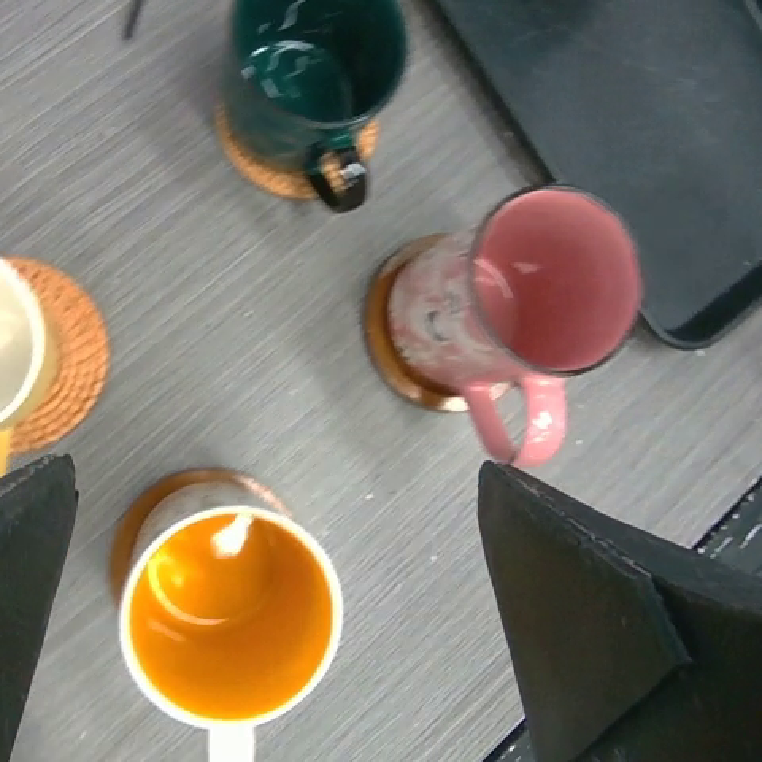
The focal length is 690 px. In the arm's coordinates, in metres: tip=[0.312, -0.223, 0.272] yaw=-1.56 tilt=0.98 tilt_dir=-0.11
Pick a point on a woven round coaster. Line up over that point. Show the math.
Woven round coaster: pixel (73, 313)
Spot straight below the gripper: (201, 458)
Offset right in the picture ~ -0.073 m
Offset up in the picture ~ 0.081 m
Picture right, in the arm's axes = (cos(yaw), sin(yaw)) = (cos(-1.56), sin(-1.56)) = (0.011, -1.000)
Picture up, in the arm's axes = (-sin(yaw), cos(yaw)) = (1.000, 0.011)
Move = offset right * picture right + offset up * picture up = -0.073 * (0.011, -1.000) + 0.081 * (1.000, 0.011) = (0.080, 0.074) m
Target = tip + move = (0.312, -0.223) + (0.080, 0.074) = (0.392, -0.149) m
Length of the move = sqrt(0.080**2 + 0.074**2) = 0.109 m
Lined up to begin with (within 0.02 m)? 0.109 >= 0.02, so no
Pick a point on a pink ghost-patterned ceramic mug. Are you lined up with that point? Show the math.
Pink ghost-patterned ceramic mug: pixel (516, 297)
Spot straight below the gripper: (201, 458)
Offset right in the picture ~ 0.181 m
Offset up in the picture ~ 0.095 m
Picture right, in the arm's axes = (cos(yaw), sin(yaw)) = (cos(-1.56), sin(-1.56)) = (0.011, -1.000)
Picture up, in the arm's axes = (-sin(yaw), cos(yaw)) = (1.000, 0.011)
Move = offset right * picture right + offset up * picture up = 0.181 * (0.011, -1.000) + 0.095 * (1.000, 0.011) = (0.097, -0.180) m
Target = tip + move = (0.312, -0.223) + (0.097, -0.180) = (0.409, -0.403) m
Length of the move = sqrt(0.097**2 + (-0.180)**2) = 0.204 m
Lined up (within 0.02 m)? 0.204 >= 0.02, so no
